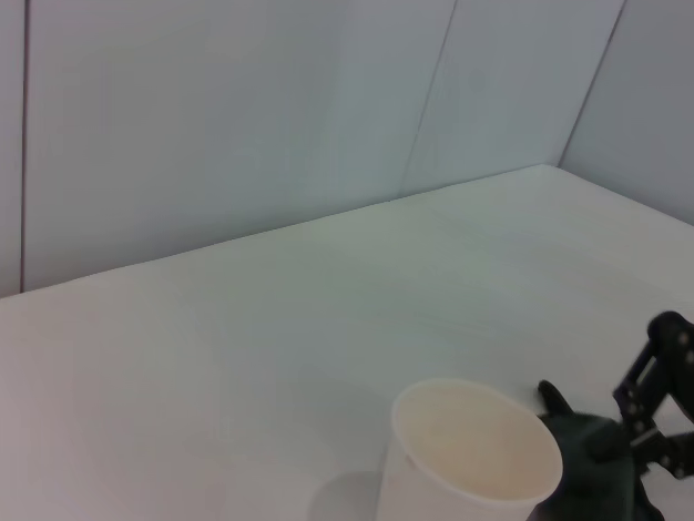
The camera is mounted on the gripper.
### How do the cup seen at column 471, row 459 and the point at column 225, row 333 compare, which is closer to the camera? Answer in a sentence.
Of the cup seen at column 471, row 459 and the point at column 225, row 333, the one in front from the camera's view is the cup seen at column 471, row 459.

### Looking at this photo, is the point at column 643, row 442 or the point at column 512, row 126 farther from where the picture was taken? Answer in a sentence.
Looking at the point at column 643, row 442 and the point at column 512, row 126, the one further back is the point at column 512, row 126.

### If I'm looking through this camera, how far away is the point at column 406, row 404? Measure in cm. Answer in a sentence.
The camera sees the point at column 406, row 404 at a depth of 29.7 centimetres.

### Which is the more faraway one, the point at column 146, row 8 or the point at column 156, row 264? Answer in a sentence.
Of the point at column 146, row 8 and the point at column 156, row 264, the more distant from the viewpoint is the point at column 156, row 264.

